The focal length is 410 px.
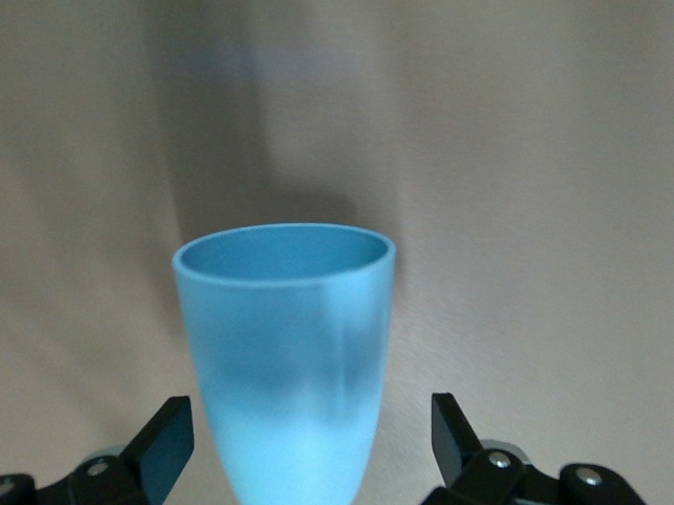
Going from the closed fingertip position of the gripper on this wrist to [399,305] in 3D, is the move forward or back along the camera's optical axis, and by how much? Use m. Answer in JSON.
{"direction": "forward", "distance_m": 0.038}

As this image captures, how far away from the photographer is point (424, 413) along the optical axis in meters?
0.211

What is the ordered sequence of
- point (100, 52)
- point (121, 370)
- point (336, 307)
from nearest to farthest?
1. point (336, 307)
2. point (100, 52)
3. point (121, 370)

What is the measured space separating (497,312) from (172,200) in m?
0.165

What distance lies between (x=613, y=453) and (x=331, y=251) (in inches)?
7.60

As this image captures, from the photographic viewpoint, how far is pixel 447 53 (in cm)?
18.3

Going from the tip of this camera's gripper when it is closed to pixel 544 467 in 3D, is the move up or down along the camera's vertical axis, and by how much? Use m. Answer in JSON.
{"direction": "down", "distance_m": 0.057}

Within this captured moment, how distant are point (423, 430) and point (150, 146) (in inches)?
7.58

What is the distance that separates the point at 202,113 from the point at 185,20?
3.8cm

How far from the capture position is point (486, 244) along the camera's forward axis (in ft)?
0.648

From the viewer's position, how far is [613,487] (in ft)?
0.299

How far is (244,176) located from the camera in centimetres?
18.5

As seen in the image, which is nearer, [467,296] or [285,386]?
[285,386]

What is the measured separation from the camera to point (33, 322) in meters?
0.191

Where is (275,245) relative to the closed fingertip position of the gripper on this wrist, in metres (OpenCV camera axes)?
(-0.018, -0.064, 0.020)

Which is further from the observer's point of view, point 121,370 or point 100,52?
point 121,370

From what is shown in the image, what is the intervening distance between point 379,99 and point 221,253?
0.098 m

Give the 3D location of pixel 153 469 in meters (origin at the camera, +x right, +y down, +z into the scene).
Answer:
(-0.055, 0.063, 0.118)

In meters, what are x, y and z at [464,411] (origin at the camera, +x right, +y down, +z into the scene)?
(0.065, 0.082, 0.211)

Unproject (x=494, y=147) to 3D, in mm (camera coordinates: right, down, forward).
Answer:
(73, -50, 191)

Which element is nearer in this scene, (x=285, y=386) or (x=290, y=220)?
(x=285, y=386)

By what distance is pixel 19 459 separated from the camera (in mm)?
196

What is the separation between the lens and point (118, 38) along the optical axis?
0.174 meters

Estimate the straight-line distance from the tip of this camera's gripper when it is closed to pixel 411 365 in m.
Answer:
0.064

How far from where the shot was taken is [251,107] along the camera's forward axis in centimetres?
18.1

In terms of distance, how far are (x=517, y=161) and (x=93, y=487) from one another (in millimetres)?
199

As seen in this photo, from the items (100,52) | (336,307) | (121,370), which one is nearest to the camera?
(336,307)
